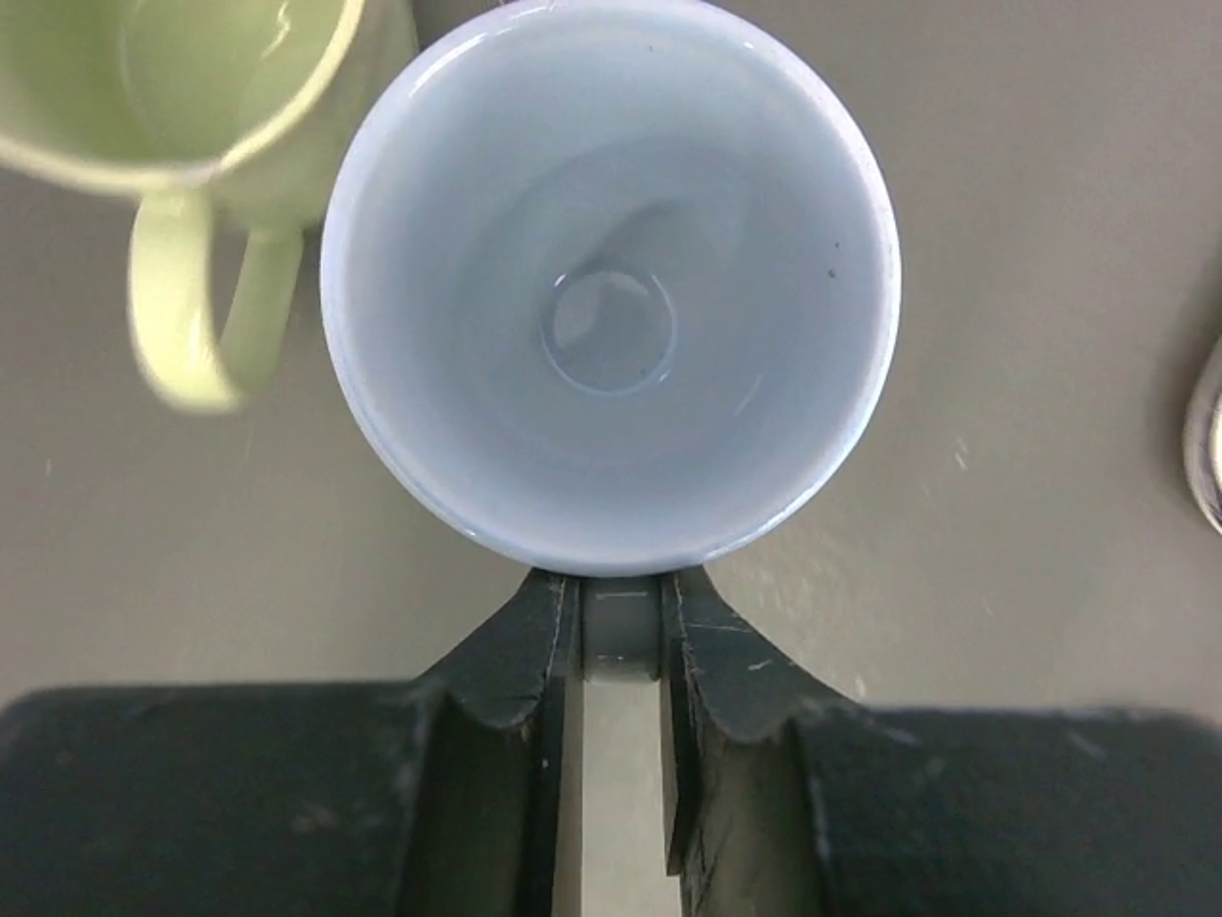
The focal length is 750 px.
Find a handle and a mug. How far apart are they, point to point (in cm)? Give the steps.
Handle: at (201, 373), depth ~ 14.7 cm
Mug: at (613, 243), depth ~ 16.6 cm
Gap in the image plane ~ 8.8 cm
Depth gap = 16.6 - 14.7 = 1.9 cm
Straight-line distance = sqrt(gap in the image plane**2 + depth gap**2) = sqrt(8.8**2 + 1.9**2) = 9.0 cm
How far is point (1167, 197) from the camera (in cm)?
24.8
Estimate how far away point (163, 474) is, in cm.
21.8
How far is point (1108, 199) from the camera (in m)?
0.246
